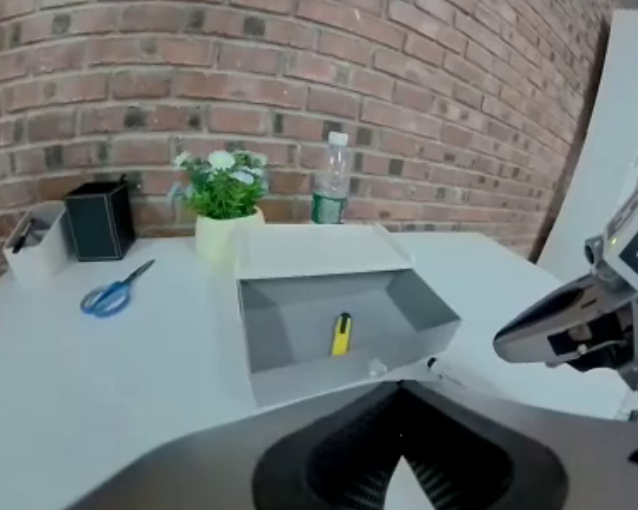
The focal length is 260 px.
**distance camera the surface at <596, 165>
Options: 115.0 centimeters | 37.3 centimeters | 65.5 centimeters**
65.5 centimeters

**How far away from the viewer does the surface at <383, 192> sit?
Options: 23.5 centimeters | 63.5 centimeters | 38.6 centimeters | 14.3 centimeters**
63.5 centimeters

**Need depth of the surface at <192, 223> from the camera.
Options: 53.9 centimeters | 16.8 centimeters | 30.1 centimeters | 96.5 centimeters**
53.9 centimeters

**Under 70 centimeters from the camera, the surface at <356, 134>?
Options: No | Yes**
Yes

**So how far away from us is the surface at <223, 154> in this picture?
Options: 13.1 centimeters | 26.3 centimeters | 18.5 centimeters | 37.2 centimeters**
37.2 centimeters

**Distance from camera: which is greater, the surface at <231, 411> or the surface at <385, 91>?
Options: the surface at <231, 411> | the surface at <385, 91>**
the surface at <385, 91>

